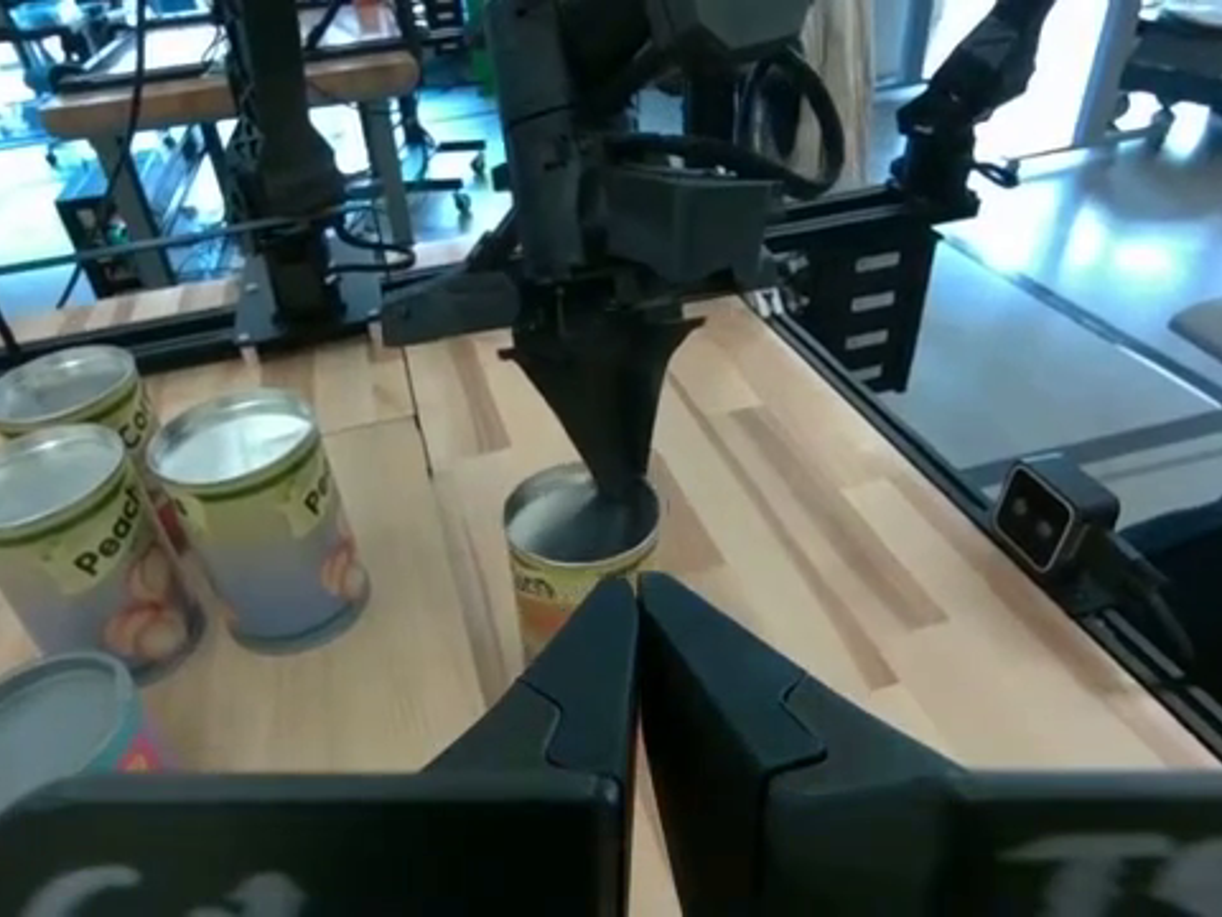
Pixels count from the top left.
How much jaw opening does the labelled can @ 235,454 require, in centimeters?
It's about 6.0 centimeters across.

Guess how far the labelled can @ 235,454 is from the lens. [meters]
The depth is 0.326 meters.

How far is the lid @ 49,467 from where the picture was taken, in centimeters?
Around 32.9 centimeters.

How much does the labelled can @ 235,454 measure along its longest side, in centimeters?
Roughly 11.6 centimeters at its longest.

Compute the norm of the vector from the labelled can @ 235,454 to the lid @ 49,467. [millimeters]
About 77 millimeters apart.

